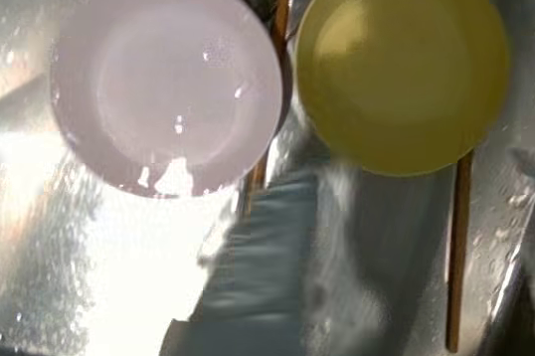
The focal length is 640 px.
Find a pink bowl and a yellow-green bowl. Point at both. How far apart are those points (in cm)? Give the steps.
Pink bowl: at (169, 80), depth ≈ 34.5 cm
Yellow-green bowl: at (405, 61), depth ≈ 35.8 cm
Difference in the image plane ≈ 12.9 cm
Depth difference = 35.8 - 34.5 = 1.3 cm
Straight-line distance = √(difference in the image plane² + depth difference²) = √(12.9² + 1.3²) = 13.0 cm
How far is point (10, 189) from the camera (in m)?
0.384
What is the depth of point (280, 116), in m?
0.364
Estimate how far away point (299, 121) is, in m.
0.393
